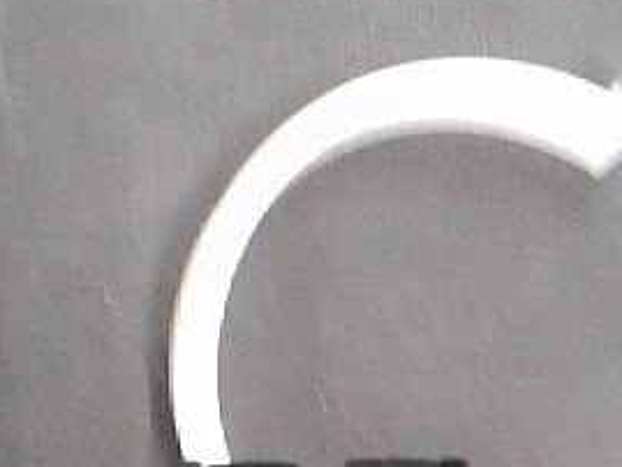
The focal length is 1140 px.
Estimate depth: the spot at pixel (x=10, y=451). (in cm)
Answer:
27.3 centimeters
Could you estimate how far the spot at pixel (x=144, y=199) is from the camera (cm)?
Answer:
29.4 centimeters
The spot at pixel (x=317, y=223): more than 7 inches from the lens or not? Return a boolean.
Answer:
true
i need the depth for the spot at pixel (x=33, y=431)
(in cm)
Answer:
27.5 centimeters
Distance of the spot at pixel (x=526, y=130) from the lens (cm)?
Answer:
31.9 centimeters
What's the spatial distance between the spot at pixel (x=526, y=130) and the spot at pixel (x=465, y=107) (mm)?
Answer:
19 millimeters
